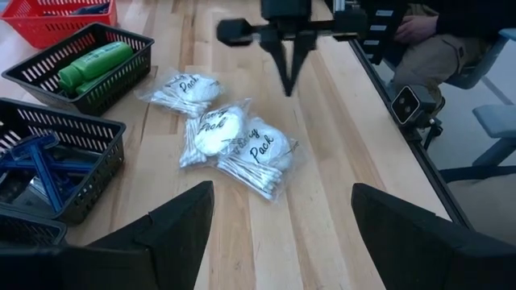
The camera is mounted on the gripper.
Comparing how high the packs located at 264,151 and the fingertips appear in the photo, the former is higher.
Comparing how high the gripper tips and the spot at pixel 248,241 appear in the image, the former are higher.
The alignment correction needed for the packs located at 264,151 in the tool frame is 0.005 m left and 0.050 m down.
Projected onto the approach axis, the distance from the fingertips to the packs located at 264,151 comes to 0.182 m.
